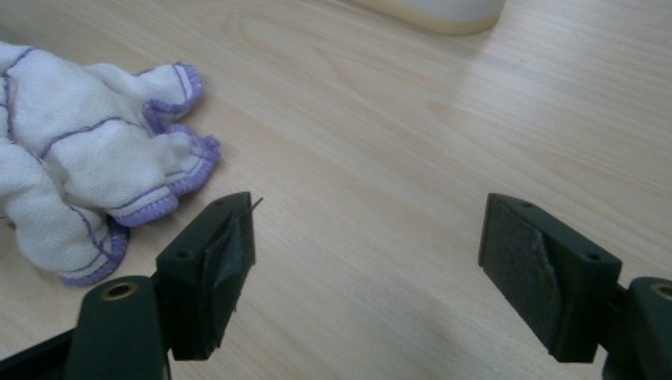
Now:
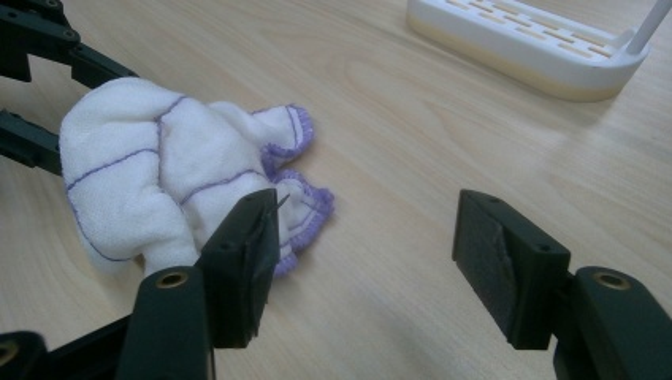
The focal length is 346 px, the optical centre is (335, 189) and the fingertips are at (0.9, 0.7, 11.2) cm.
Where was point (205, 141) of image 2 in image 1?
[59, 91]
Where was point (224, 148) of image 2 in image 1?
[81, 96]
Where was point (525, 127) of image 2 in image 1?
[411, 63]
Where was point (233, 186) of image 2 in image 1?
[96, 132]
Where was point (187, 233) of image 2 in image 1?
[47, 182]
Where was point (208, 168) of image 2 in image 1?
[65, 117]
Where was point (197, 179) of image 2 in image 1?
[53, 129]
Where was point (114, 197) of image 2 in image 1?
out of view
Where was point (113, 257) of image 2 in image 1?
out of view
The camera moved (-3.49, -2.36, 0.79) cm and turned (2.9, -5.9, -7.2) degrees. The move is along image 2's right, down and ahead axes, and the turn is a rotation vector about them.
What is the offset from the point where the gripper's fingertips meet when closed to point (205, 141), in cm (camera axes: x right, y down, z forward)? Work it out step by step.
Match in image 1: (59, 91)
Lens distortion: small
Corrected for the turn = (59, 91) rotated by (-2.9, 5.9, 7.2) degrees = (128, 87)
Shift in x = 128 - 205 = -77 px
Pixels from centre = 128 - 335 = -207 px
Depth = (focal length * move right - pixels from centre * move ahead) / shift = (346 * (-3.49) - (-207) * 0.79) / (-77) = (-1207.54 - (-163.53)) / (-77) = -1044.01 / (-77) = 13.6 cm
Right of the camera = (x - centre x) * depth / focal length = (205 - 335) * 13.6 / 346 = -5.1 cm
Down from the camera = (y - centre y) * depth / focal length = (141 - 189) * 13.6 / 346 = -1.9 cm
Offset = (right, down, depth) - fingertips = (-5.1, -1.9, 13.6) - (0.9, 0.7, 11.2) = (-6.0, -2.6, 2.4) cm
Between the fingers? no
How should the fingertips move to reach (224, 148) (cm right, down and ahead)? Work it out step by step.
Match in image 1: (81, 96)
Lens distortion: small
Corrected for the turn = (81, 96) rotated by (-2.9, 5.9, 7.2) degrees = (146, 93)
Shift in x = 146 - 224 = -78 px
Pixels from centre = 146 - 335 = -189 px
Depth = (focal length * move right - pixels from centre * move ahead) / shift = (346 * (-3.49) - (-189) * 0.79) / (-78) = (-1207.54 - (-149.31)) / (-78) = -1058.23 / (-78) = 13.6 cm
Right of the camera = (x - centre x) * depth / focal length = (224 - 335) * 13.6 / 346 = -4.4 cm
Down from the camera = (y - centre y) * depth / focal length = (148 - 189) * 13.6 / 346 = -1.6 cm
Offset = (right, down, depth) - fingertips = (-4.4, -1.6, 13.6) - (0.9, 0.7, 11.2) = (-5.3, -2.3, 2.4) cm
Between the fingers? no
